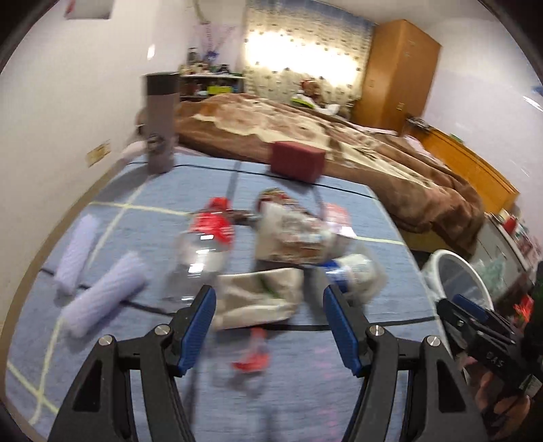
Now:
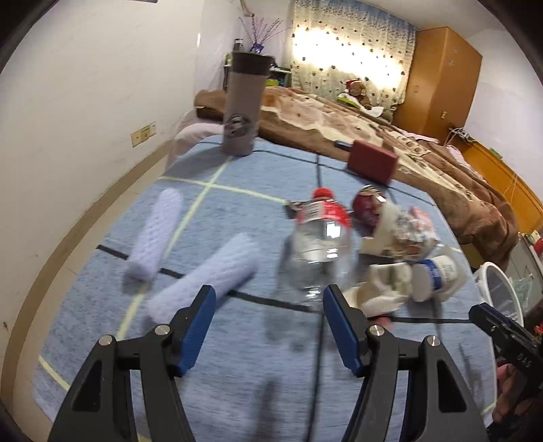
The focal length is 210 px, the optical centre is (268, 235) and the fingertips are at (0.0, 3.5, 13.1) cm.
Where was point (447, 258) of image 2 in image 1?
[361, 257]
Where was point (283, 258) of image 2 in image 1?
[174, 270]
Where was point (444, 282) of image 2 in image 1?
[352, 284]
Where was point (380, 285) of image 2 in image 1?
[244, 294]
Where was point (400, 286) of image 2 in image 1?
[286, 293]
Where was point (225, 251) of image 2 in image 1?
[118, 266]
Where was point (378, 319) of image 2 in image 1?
[253, 329]
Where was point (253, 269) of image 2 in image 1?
[142, 281]
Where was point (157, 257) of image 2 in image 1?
[75, 275]
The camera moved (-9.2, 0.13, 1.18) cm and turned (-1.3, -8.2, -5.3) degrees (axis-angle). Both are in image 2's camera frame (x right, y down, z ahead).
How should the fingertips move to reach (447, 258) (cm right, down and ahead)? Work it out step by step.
In image 1: (361, 257)
Lens distortion: too large to triangulate
Estimated depth ~ 18.9 cm
Right of the camera ~ 22.2 cm
Down from the camera ~ 2.8 cm
From the fingertips = (right, down, depth) - fingertips = (22.2, 2.8, 18.9) - (0.0, 3.5, 13.1) = (22.2, -0.7, 5.8) cm
If I closed now, would that point be between the fingertips? no
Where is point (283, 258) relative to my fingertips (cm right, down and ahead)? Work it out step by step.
In image 1: (174, 270)
Lens distortion: too large to triangulate
Estimated depth ~ 21.9 cm
Right of the camera = (x - centre x) * depth / focal length = (283 - 268) * 21.9 / 210 = 1.6 cm
Down from the camera = (y - centre y) * depth / focal length = (258 - 235) * 21.9 / 210 = 2.4 cm
From the fingertips = (right, down, depth) - fingertips = (1.6, 2.4, 21.9) - (0.0, 3.5, 13.1) = (1.6, -1.1, 8.8) cm
If I closed now, would that point be between the fingertips? no
